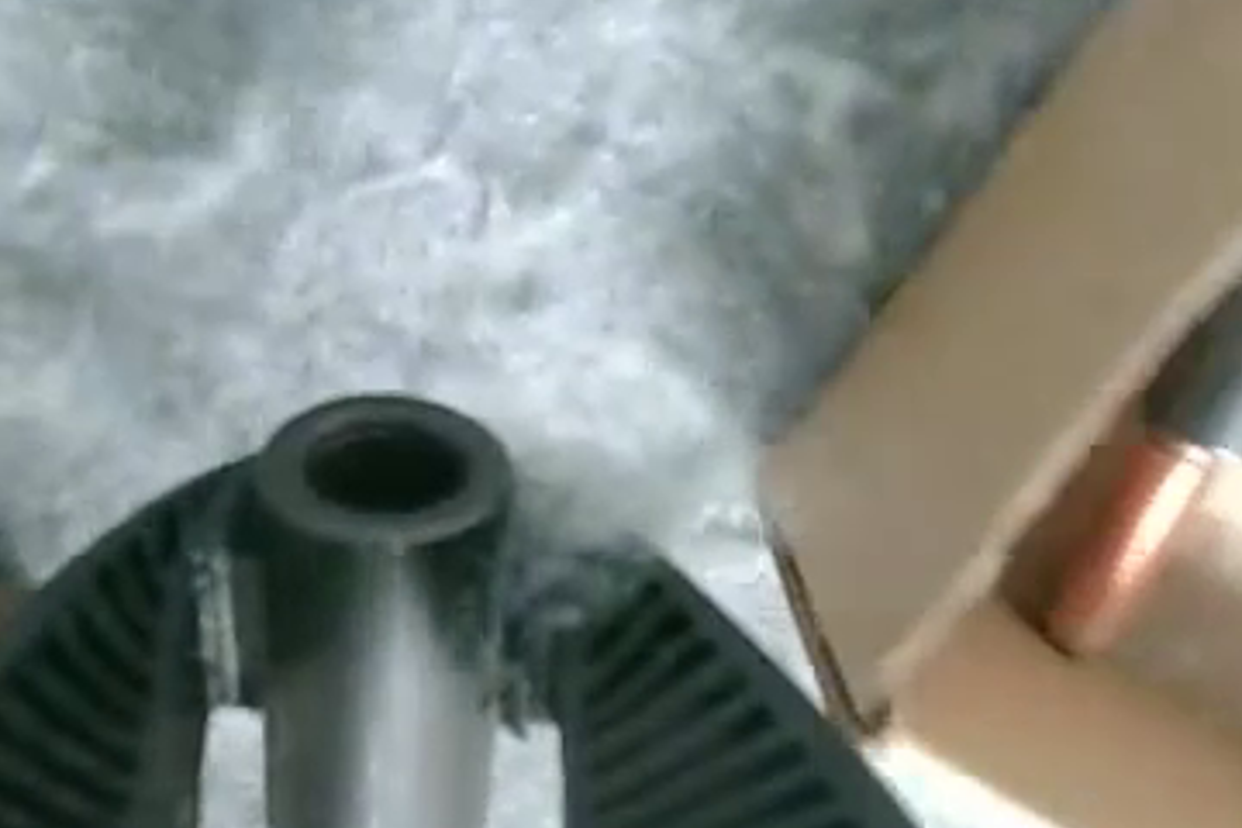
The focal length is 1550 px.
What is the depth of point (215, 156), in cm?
17.5
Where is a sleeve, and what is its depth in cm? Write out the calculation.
Pixel: (370, 653)
Edge pixels: (245, 638), (497, 651)
Apparent span = sqrt((497 - 245)**2 + (651 - 638)**2) = 252 px
Real span ~ 1.9 cm
Depth = focal length * real span / apparent span = 1550 * 1.9 / 252 = 11.7 cm
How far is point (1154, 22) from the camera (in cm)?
15.8
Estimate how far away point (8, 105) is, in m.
0.173
